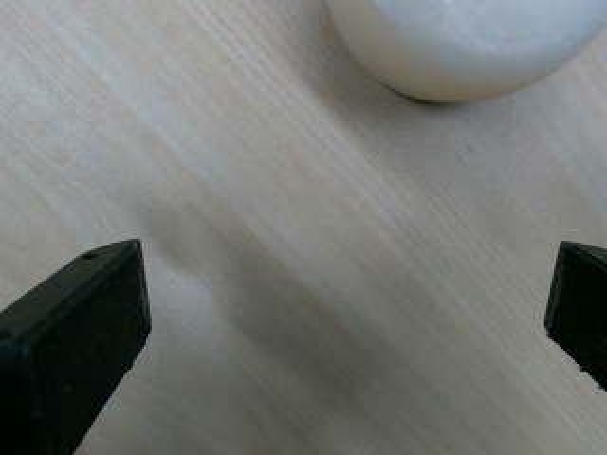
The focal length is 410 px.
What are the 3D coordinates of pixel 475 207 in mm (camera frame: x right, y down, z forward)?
(51, -6, 122)

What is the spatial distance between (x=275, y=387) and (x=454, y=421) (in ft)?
0.197

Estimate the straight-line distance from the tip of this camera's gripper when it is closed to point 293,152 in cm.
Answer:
3.1

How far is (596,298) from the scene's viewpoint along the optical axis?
0.074 m

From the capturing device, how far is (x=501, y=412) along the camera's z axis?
13.4 cm

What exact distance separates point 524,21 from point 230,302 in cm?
10.0

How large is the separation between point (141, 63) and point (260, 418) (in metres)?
0.110

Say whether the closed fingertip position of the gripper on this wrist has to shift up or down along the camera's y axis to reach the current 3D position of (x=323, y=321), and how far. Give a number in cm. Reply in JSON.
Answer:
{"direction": "down", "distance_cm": 2.2}

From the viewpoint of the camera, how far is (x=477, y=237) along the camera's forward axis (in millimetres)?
124

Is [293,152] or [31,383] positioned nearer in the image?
[31,383]

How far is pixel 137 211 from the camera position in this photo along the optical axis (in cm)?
11.7

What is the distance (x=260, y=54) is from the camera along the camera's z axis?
0.365ft

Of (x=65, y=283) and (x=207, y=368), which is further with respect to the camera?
(x=207, y=368)

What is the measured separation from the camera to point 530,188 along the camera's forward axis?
0.122 m

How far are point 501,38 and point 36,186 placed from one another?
12.0 cm

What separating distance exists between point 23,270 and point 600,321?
0.461ft

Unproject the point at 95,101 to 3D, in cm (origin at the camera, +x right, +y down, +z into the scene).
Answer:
(-5.6, -3.4, 11.1)

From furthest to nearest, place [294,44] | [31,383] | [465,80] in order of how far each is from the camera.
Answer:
[294,44], [465,80], [31,383]

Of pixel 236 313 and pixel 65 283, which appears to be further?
pixel 236 313

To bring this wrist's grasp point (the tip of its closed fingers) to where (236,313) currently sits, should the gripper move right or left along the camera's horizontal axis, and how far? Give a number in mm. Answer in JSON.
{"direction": "left", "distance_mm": 31}

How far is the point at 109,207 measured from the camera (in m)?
0.116

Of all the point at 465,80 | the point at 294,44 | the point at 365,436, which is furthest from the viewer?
the point at 365,436

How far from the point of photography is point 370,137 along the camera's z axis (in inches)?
4.60

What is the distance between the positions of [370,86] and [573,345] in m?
0.079

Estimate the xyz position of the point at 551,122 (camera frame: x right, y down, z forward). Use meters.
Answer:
(0.073, -0.031, 0.119)

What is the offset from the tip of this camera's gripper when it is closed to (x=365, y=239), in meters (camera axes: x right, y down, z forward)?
(0.007, -0.003, 0.010)

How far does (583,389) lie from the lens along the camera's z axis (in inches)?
5.30
